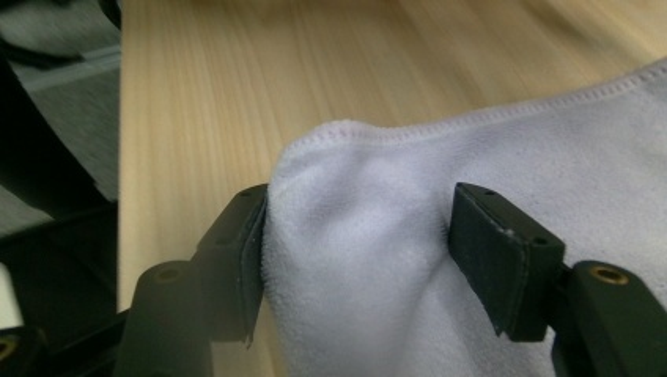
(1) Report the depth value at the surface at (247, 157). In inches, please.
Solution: 5.4 in
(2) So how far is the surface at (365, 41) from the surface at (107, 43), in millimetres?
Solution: 1274 mm
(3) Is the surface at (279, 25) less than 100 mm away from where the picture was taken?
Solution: No
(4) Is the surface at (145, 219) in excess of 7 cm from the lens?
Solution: Yes
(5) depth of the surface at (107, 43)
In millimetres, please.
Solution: 1112 mm
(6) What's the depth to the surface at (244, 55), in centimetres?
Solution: 16.2 cm
